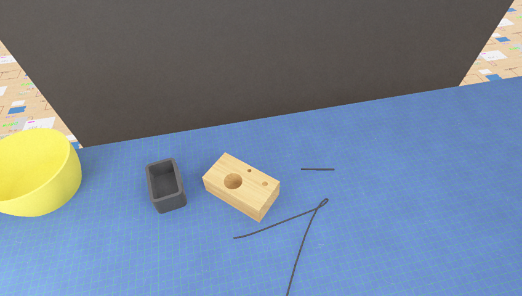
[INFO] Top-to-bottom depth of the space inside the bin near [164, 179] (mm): 45
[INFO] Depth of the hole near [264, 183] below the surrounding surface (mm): 7
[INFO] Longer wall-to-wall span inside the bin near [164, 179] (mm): 90
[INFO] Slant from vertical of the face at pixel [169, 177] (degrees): 90
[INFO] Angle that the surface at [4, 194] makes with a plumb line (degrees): 20
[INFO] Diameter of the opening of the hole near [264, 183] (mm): 12
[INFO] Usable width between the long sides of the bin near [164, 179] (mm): 53
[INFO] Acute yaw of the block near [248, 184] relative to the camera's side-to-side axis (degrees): 33
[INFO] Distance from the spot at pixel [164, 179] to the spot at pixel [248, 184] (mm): 210
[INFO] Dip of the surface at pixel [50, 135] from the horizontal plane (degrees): 87
